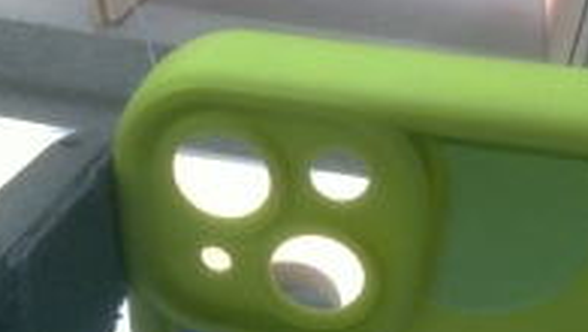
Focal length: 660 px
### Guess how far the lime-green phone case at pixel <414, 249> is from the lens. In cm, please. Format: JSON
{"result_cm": 8.4}

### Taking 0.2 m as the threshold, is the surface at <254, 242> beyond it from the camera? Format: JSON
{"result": false}

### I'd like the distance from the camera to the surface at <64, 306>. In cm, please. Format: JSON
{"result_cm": 7.9}

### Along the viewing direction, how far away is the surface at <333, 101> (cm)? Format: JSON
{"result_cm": 7.8}

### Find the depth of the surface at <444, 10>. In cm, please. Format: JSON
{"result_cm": 184.8}

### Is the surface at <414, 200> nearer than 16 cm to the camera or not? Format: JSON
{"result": true}

